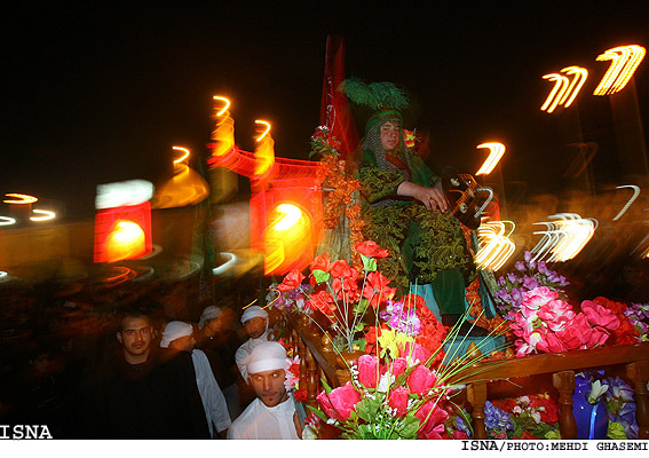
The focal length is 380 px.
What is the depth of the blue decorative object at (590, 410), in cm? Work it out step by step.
Edge pixels: (589, 375), (589, 439)
True size ≈ 32.4 cm
Size in the image = 439 - 375 = 64 px
Depth = focal length × true size / size in the image = 380 × 32.4 / 64 = 192.4 cm
